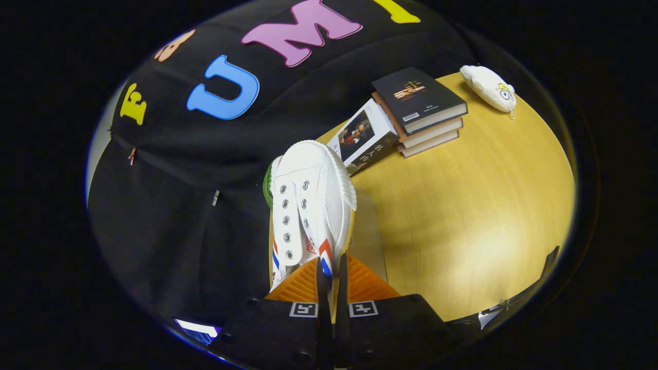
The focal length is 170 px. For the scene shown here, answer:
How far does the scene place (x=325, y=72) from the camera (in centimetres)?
50.2

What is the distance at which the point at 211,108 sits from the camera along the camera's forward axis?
52.5 cm

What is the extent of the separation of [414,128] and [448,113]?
9.5cm

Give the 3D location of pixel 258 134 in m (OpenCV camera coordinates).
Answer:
(-0.368, -0.319, 0.724)

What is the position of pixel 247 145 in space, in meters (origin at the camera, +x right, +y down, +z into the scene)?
(-0.445, -0.274, 0.757)

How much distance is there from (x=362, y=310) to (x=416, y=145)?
0.410m

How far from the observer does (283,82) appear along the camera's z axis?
0.520m

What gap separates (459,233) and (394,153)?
0.296m

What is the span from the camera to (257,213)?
3.599 ft

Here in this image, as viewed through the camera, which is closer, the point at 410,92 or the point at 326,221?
the point at 326,221

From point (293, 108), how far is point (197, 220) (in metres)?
0.907

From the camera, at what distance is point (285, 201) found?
0.159m

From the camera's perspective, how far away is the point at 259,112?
0.622 meters

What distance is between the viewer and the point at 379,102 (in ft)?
1.430

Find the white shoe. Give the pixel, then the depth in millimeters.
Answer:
(313, 205), 142 millimeters

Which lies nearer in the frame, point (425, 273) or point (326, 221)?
point (326, 221)

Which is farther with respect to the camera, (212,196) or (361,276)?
(212,196)

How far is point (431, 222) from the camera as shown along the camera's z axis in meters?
0.330
